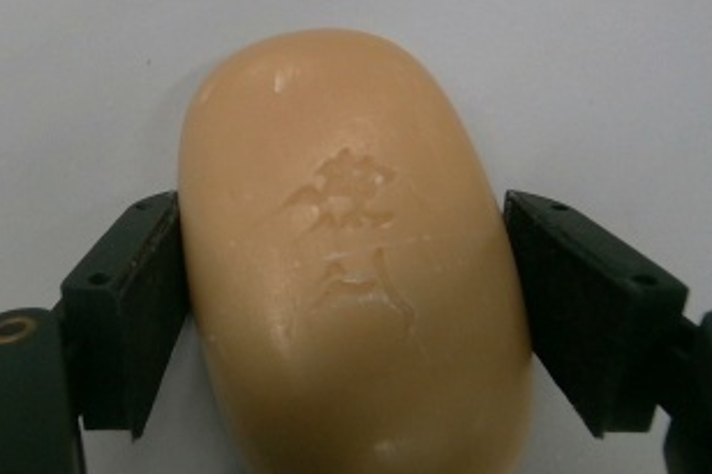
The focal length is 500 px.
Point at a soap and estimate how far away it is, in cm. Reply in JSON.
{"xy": [350, 271], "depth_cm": 7.7}
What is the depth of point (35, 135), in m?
0.113
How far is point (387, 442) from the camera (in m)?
0.073
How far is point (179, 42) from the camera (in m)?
0.120
